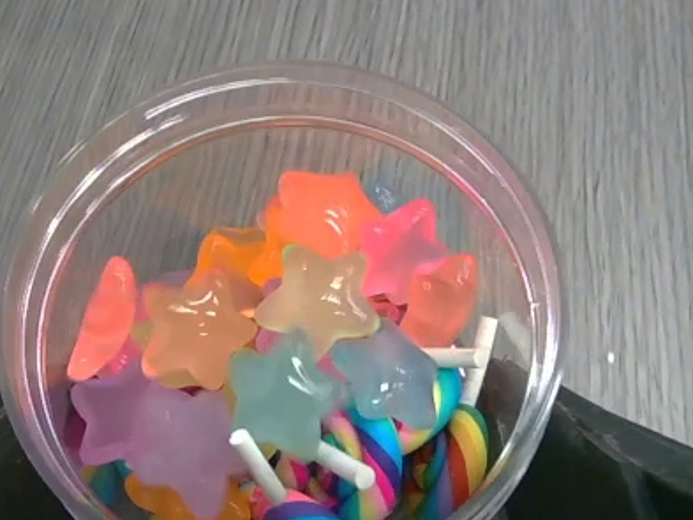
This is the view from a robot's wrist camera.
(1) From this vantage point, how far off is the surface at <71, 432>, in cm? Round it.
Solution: approximately 12 cm
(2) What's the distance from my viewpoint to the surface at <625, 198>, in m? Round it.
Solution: approximately 0.18 m
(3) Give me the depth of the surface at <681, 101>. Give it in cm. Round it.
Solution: approximately 19 cm
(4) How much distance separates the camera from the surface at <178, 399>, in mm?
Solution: approximately 110 mm
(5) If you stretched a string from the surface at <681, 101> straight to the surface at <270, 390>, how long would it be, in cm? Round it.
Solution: approximately 14 cm
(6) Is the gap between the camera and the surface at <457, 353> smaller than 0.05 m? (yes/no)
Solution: no
